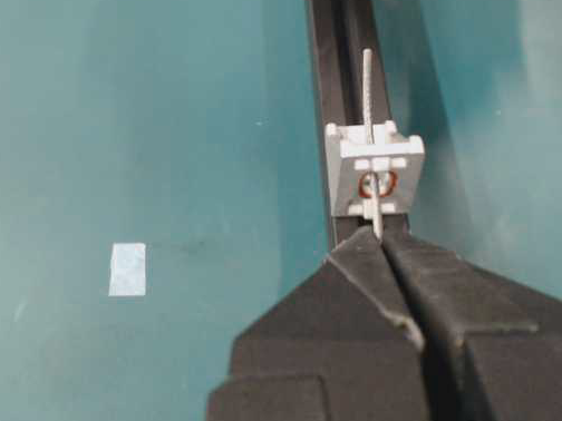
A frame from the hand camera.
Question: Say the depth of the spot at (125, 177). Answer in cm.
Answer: Depth: 23.8 cm.

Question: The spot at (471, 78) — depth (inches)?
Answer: The spot at (471, 78) sits about 10.2 in away.

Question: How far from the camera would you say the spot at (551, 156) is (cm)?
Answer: 24.2 cm from the camera.

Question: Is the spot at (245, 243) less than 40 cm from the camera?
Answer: Yep

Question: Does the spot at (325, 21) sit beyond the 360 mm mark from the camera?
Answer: Nope

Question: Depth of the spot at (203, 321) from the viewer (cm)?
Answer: Around 21.1 cm.

